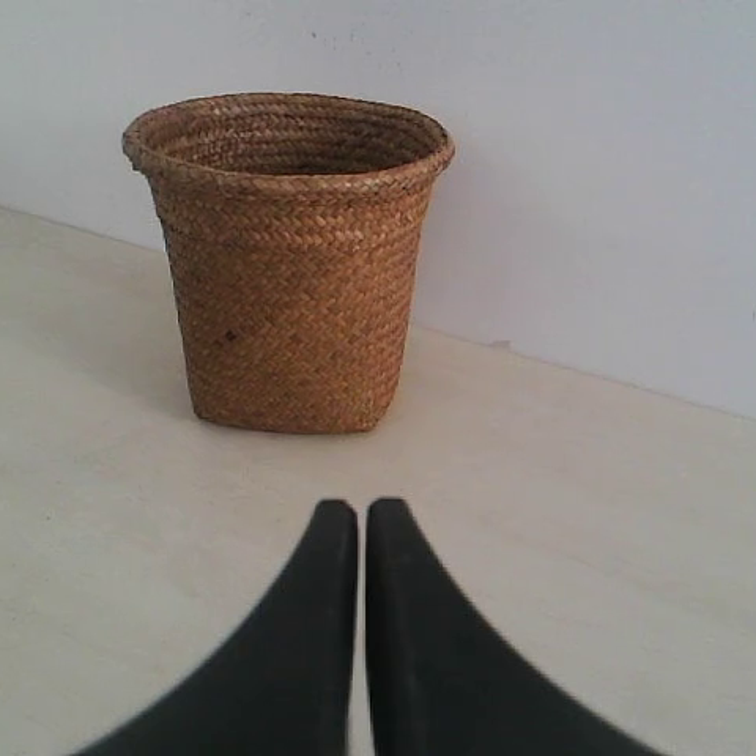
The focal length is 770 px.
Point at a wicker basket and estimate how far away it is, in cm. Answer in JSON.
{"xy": [292, 197], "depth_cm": 52.0}
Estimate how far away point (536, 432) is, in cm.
67.8
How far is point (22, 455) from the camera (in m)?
0.64
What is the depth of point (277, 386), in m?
0.63
